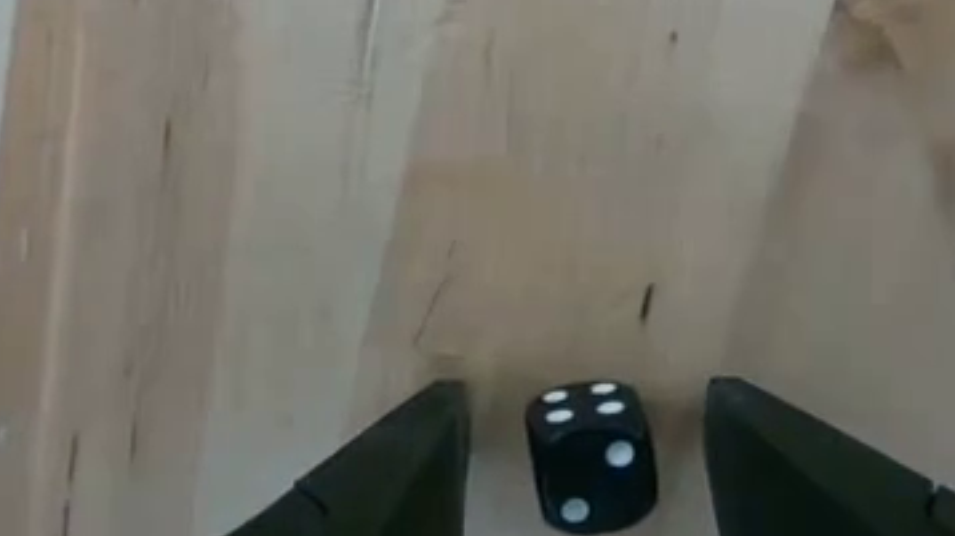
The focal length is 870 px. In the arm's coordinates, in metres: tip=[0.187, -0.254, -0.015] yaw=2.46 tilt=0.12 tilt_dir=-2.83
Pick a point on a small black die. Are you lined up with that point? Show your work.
Small black die: at (588, 462)
Going straight down, the gripper lands at: (594, 408)
Error right in the image: about -0.001 m
Error up in the image: about -0.005 m
Image right, in the arm's axes = (cos(yaw), sin(yaw)) = (cos(2.46), sin(2.46)) = (-0.777, 0.630)
Image up, in the arm's axes = (-sin(yaw), cos(yaw)) = (-0.630, -0.777)
Move = error right * image right + error up * image up = -0.001 * (-0.777, 0.630) + (-0.005) * (-0.630, -0.777) = (0.004, 0.003) m
Target = tip + move = (0.187, -0.254) + (0.004, 0.003) = (0.191, -0.251) m
Distance to move = sqrt(0.004^2 + 0.003^2) = 0.005 m
Lined up (within 0.02 m)? 0.005 < 0.02, so yes
